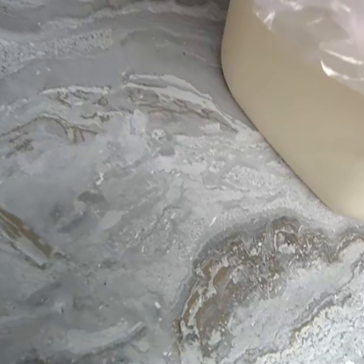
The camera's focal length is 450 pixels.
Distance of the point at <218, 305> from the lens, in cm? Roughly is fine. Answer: ~26 centimeters
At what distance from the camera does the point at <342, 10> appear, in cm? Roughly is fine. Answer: ~14 centimeters
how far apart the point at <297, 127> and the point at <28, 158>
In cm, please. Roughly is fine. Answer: ~17 centimeters
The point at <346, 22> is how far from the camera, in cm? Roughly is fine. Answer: ~14 centimeters
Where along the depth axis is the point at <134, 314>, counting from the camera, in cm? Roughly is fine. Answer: ~26 centimeters
